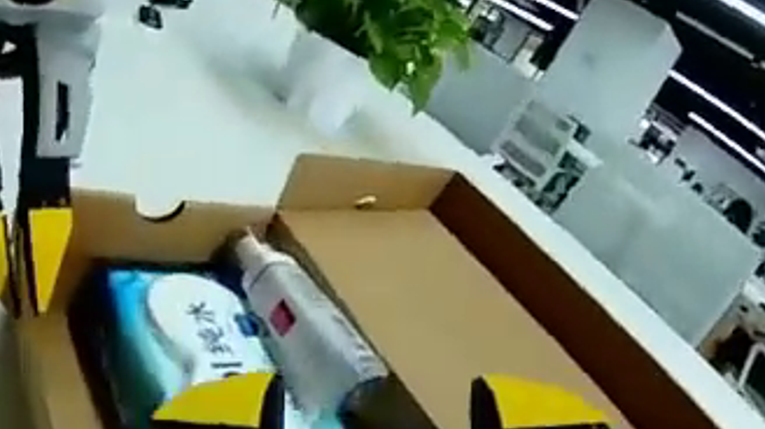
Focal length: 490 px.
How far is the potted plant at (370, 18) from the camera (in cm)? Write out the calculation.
Physical span ≈ 25.0 cm
Opposite edges: (302, 26), (464, 9)
Span in the image = √((464 − 302)² + (26 − 9)²) = 163 px
Distance from the camera = focal length × physical span / span in the image = 490 × 25.0 / 163 = 75.2 cm
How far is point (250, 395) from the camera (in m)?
0.091
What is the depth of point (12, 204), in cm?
28.2
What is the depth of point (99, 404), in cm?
20.0
